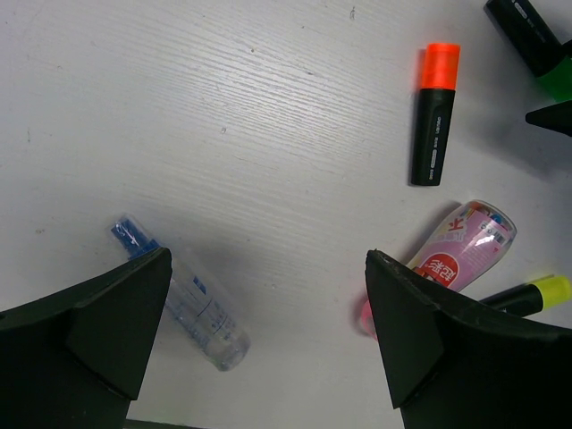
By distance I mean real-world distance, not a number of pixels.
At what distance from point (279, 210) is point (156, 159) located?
95 mm

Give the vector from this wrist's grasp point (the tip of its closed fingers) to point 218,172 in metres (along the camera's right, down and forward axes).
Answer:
(-0.038, -0.050, 0.104)

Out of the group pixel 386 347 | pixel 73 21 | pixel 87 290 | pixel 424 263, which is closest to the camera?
pixel 87 290

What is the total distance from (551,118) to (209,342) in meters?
0.301

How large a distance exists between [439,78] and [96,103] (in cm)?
24.2

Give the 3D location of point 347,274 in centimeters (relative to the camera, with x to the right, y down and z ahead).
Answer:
(5.6, 4.7, 28.7)

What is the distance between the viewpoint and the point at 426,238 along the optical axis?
296mm

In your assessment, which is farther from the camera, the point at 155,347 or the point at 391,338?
the point at 155,347

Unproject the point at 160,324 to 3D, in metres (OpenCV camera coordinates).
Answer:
(-0.090, 0.081, 0.265)

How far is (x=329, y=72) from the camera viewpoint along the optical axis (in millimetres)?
256

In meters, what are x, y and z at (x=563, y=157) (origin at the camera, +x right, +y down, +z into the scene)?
(0.252, -0.053, 0.308)

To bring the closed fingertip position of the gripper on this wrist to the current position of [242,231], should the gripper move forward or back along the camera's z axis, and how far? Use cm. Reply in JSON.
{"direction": "forward", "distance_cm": 11.5}

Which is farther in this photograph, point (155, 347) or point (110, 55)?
point (155, 347)

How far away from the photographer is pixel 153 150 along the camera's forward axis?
0.242 m

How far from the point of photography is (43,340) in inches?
2.81

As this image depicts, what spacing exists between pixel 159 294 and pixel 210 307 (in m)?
0.112

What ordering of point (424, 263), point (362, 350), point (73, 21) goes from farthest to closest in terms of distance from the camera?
point (362, 350), point (424, 263), point (73, 21)

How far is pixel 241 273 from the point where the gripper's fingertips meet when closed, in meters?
0.126

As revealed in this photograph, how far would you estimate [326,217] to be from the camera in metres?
0.275

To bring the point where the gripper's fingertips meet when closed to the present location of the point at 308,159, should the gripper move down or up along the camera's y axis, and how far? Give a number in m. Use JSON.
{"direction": "up", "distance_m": 0.061}

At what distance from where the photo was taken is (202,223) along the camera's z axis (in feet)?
0.846

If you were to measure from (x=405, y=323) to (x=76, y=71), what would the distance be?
9.59 inches

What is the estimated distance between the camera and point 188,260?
0.260 meters

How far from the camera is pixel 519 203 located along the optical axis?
307mm

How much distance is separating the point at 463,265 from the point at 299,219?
0.126 metres

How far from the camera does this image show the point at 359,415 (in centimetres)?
31.4

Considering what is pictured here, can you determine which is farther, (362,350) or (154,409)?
(362,350)
